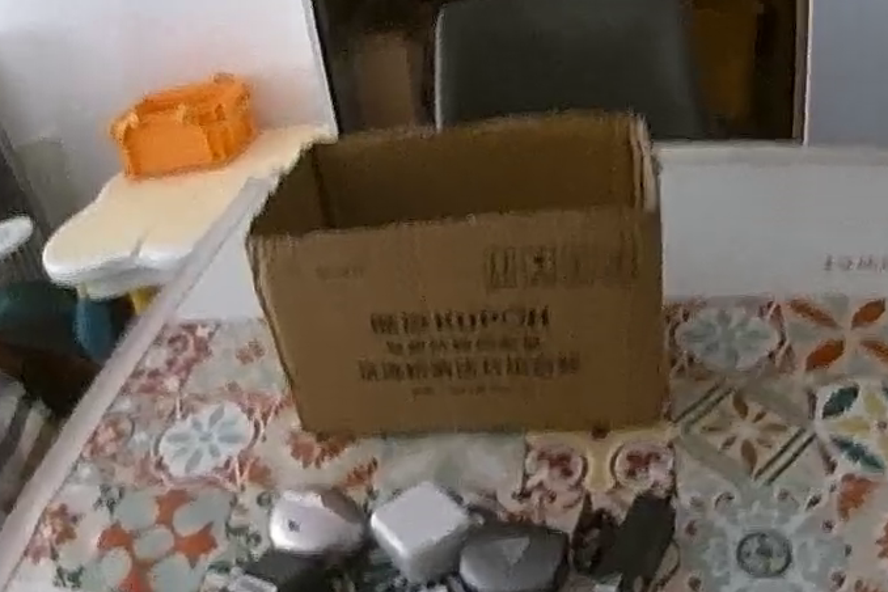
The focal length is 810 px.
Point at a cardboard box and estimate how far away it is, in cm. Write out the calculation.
Location: (443, 279)
Edge pixels: (257, 285), (660, 268)
Span in the image = sqrt((660 - 257)^2 + (285 - 268)^2) = 403 px
Actual span ≈ 23.2 cm
Depth = focal length * actual span / span in the image = 810 * 23.2 / 403 = 46.6 cm
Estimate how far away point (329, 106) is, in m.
1.42
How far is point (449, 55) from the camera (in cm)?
108.0
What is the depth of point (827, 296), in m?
0.60
